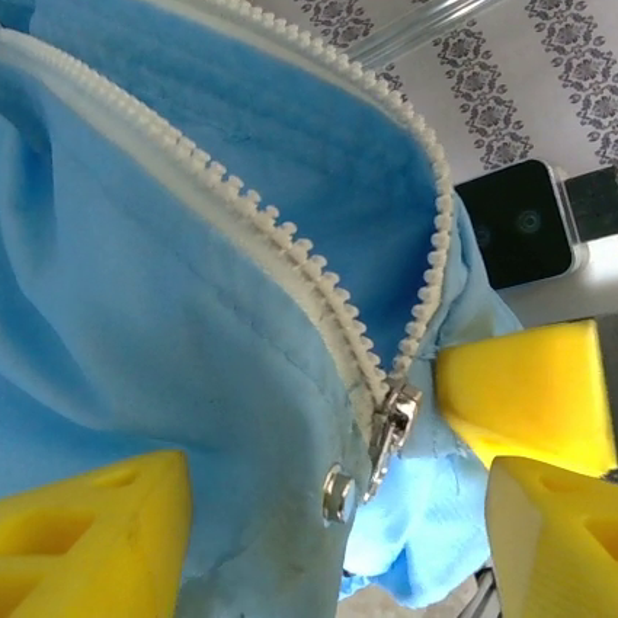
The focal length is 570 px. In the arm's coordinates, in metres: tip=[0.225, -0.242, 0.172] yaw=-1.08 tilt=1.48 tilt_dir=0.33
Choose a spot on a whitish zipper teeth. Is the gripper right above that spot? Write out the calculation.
Whitish zipper teeth: at (339, 320)
Spot straight below the gripper: (262, 506)
Error right in the picture: about -0.013 m, ignoring height (the point only appears right of the landing spot because of the viewpoint)
Error up in the picture: about 0.024 m
Picture right, in the arm's axes = (cos(yaw), sin(yaw)) = (cos(-1.08), sin(-1.08)) = (0.471, -0.882)
Picture up, in the arm's axes = (-sin(yaw), cos(yaw)) = (0.882, 0.471)
Move = error right * picture right + error up * picture up = -0.013 * (0.471, -0.882) + 0.024 * (0.882, 0.471) = (0.015, 0.023) m
Goal = tip + move = (0.225, -0.242) + (0.015, 0.023) = (0.240, -0.219) m
Distance to move = sqrt(0.015^2 + 0.023^2) = 0.027 m
Lined up (within 0.02 m)? 0.027 >= 0.02, so no
